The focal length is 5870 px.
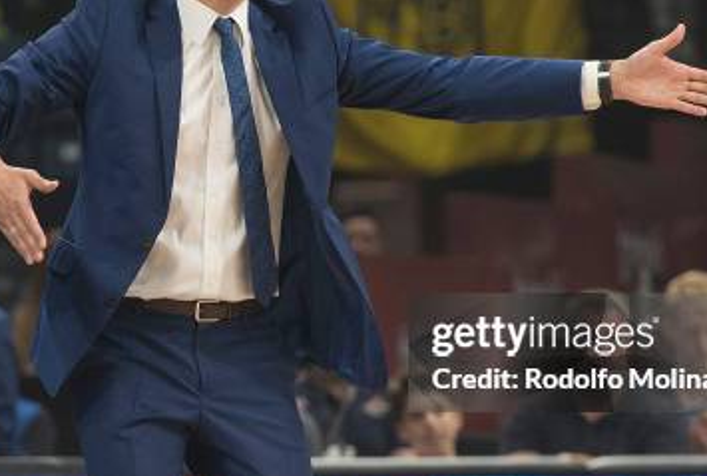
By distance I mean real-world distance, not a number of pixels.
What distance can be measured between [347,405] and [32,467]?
4.11 m

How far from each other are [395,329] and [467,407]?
800cm

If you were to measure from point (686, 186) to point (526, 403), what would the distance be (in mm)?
14806

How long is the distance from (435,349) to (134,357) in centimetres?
306

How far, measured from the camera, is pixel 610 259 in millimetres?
29326

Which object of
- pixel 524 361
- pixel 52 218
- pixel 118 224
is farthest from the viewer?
pixel 52 218

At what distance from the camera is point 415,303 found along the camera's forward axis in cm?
1542

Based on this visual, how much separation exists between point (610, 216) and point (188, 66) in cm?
1726

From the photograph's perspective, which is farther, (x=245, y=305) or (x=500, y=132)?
(x=500, y=132)

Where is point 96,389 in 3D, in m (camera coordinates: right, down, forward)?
(-0.53, 0.31, 12.22)

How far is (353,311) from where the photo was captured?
12353 millimetres

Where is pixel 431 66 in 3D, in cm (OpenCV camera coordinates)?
(17, -36, 1249)

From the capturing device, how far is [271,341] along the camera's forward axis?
12.4m

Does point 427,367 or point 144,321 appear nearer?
point 144,321

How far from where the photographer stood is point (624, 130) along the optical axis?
31.0 metres

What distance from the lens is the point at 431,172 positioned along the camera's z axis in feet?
100

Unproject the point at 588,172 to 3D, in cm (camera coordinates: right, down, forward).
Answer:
(120, -34, 3003)

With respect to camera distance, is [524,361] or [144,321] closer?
[144,321]

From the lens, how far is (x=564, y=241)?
2979 cm

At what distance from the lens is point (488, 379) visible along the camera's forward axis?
49.7 ft

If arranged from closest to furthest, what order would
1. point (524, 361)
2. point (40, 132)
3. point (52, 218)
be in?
1. point (524, 361)
2. point (52, 218)
3. point (40, 132)

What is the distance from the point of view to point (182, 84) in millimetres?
12269

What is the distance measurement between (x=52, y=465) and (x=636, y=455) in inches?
69.0
